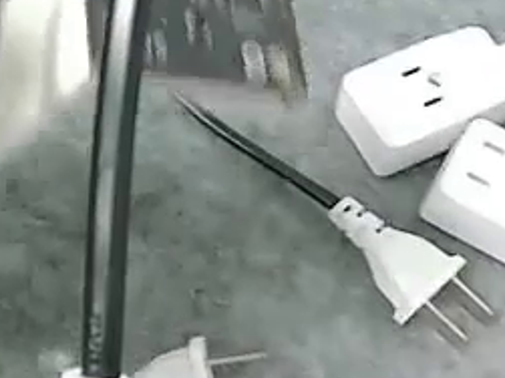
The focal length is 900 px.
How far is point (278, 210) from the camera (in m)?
0.28
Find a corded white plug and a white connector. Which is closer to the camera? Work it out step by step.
Corded white plug: at (178, 376), depth ~ 24.1 cm
White connector: at (409, 103), depth ~ 27.2 cm
Comparison: 24.1 < 27.2
Closer to the camera: corded white plug
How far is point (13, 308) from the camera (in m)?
0.26
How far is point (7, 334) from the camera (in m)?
0.26
